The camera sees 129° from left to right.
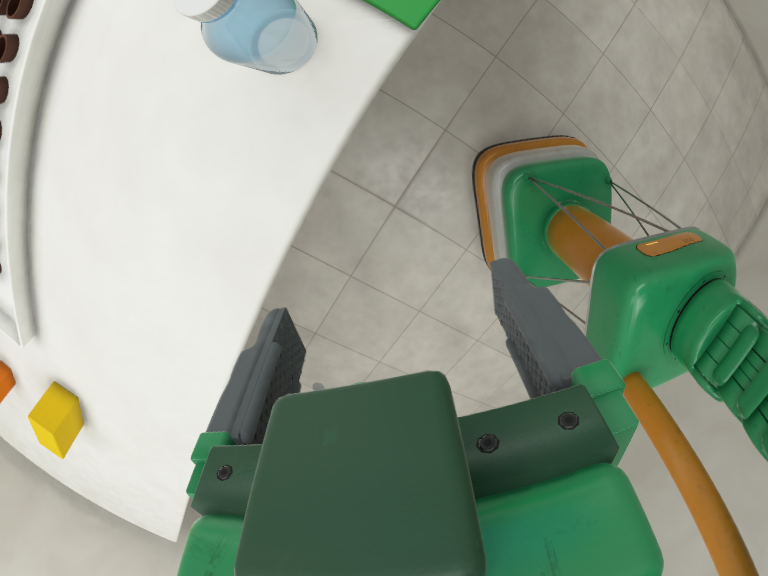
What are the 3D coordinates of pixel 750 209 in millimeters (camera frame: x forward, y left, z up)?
(1178, -2236, 479)

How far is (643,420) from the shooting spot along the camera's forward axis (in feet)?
1.36

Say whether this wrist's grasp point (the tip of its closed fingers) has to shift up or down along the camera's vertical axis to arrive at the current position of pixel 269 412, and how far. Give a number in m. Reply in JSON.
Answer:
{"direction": "down", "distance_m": 0.035}

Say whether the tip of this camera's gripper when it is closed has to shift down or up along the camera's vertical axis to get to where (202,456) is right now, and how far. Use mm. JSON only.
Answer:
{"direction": "down", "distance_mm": 40}

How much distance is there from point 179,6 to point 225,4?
25mm

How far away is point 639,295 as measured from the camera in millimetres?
408

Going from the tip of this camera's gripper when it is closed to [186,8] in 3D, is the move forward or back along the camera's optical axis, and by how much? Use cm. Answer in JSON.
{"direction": "back", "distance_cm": 4.8}

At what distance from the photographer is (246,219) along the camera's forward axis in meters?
0.35

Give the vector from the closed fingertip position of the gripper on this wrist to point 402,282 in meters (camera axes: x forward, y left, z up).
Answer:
(1.212, -0.070, 0.032)

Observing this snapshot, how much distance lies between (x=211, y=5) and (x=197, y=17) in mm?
12

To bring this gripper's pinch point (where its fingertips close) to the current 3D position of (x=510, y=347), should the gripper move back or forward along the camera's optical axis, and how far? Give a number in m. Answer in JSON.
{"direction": "back", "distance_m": 0.028}

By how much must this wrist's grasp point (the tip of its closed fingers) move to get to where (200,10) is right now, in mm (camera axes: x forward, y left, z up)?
(-46, 95, 147)

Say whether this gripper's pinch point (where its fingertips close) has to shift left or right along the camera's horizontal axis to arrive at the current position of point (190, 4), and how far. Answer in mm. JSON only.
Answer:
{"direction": "left", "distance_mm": 101}

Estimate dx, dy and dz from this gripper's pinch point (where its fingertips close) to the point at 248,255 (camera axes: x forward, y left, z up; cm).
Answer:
(21.6, 16.1, 4.8)

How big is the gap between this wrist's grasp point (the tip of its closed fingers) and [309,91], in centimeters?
25.2

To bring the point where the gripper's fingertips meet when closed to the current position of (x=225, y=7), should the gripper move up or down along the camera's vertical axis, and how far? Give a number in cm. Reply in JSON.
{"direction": "up", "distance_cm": 15.5}

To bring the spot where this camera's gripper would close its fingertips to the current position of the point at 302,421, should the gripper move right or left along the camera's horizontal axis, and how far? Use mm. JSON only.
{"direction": "left", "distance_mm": 17}

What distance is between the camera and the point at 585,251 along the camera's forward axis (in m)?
0.73

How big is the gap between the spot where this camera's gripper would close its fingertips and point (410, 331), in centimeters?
135.2
